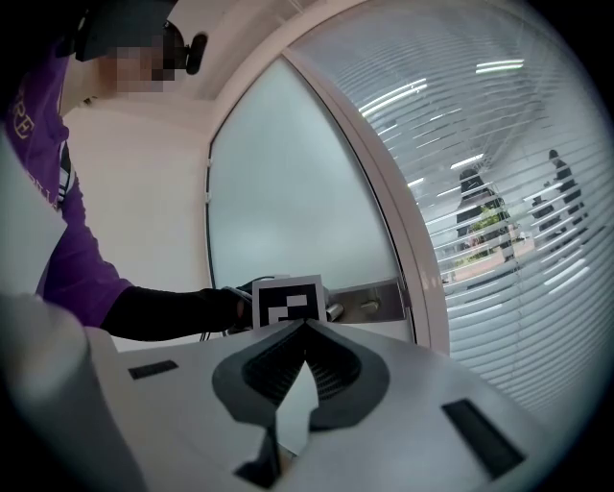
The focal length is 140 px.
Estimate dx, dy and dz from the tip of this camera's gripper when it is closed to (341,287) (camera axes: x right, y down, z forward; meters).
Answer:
(0.083, 0.033, 0.196)

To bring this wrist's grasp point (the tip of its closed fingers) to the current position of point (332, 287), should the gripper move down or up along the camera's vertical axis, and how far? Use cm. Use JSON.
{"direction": "down", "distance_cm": 3.6}

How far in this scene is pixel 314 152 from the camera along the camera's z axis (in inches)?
13.68

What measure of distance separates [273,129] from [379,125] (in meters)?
0.41

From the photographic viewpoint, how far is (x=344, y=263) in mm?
299

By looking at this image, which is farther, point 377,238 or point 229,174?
point 229,174

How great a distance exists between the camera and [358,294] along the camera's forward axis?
0.835 ft

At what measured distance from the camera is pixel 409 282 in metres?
0.20

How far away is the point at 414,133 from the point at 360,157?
0.411 ft

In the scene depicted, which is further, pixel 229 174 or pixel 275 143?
pixel 229 174

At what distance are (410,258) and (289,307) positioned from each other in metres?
0.20

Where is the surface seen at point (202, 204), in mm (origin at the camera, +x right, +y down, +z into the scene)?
(-721, -307, 867)

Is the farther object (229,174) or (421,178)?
(229,174)

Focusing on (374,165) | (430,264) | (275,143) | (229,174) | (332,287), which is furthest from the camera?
(229,174)

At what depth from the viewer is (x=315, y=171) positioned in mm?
346

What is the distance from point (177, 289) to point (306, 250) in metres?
0.79

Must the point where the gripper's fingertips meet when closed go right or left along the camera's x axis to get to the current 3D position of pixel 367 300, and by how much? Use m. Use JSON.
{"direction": "right", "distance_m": 0.120}

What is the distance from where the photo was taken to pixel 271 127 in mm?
469

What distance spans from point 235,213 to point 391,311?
0.65 meters

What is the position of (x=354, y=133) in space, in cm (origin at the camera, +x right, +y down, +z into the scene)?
(10.4, -24.6, 25.4)

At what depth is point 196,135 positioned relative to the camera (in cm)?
91.2

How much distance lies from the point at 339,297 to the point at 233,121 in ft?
3.91

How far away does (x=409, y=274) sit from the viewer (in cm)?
20.0

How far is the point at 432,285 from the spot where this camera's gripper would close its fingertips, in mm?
211

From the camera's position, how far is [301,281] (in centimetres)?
12.7

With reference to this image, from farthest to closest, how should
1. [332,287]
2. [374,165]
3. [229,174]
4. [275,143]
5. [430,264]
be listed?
[229,174]
[275,143]
[332,287]
[374,165]
[430,264]

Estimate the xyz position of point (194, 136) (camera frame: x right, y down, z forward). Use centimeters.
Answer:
(-98.4, -98.0, 89.8)
